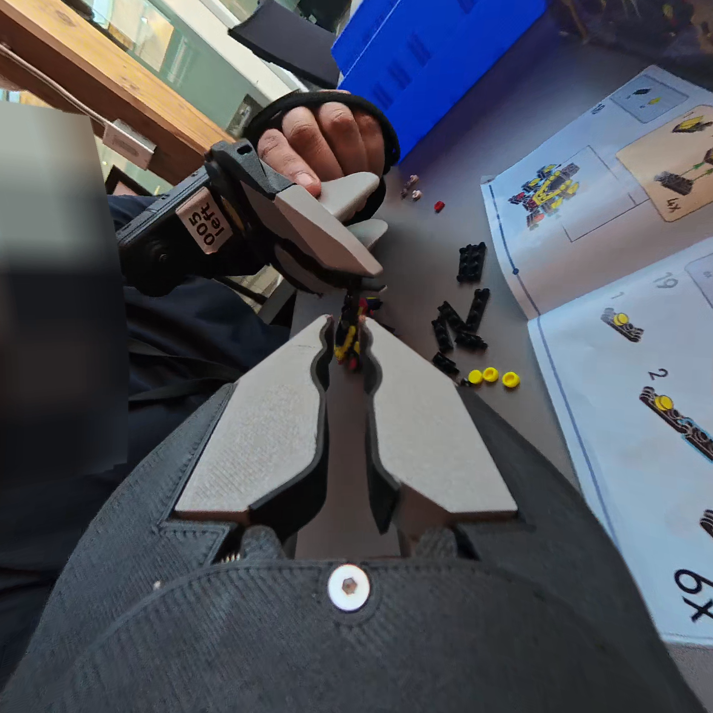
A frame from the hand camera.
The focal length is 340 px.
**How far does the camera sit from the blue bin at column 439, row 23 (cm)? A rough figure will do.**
about 29 centimeters

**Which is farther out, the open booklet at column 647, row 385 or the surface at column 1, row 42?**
the surface at column 1, row 42

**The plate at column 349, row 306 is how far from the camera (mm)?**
about 164 millimeters

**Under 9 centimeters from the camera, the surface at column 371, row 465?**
yes

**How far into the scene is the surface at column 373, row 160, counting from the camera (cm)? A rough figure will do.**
about 22 centimeters

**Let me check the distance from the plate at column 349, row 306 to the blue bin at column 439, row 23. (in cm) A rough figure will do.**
about 30 centimeters

